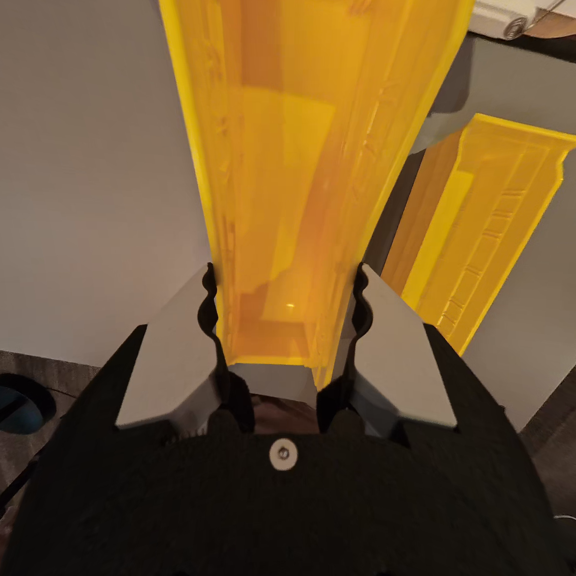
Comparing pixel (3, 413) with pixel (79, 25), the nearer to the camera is pixel (79, 25).
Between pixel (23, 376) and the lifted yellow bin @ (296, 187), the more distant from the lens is pixel (23, 376).
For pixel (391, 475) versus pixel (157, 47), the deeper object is pixel (157, 47).
